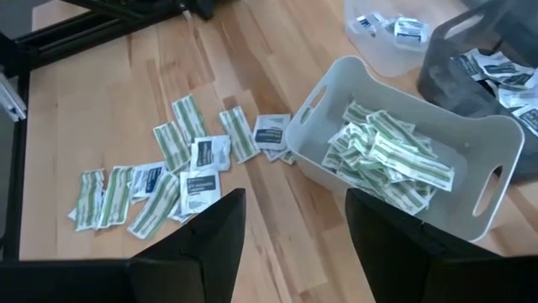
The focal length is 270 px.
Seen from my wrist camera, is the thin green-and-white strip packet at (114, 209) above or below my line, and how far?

Down by 14.3 cm

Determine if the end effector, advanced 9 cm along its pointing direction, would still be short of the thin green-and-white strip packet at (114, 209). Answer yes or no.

Yes

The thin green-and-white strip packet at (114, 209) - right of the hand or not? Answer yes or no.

No

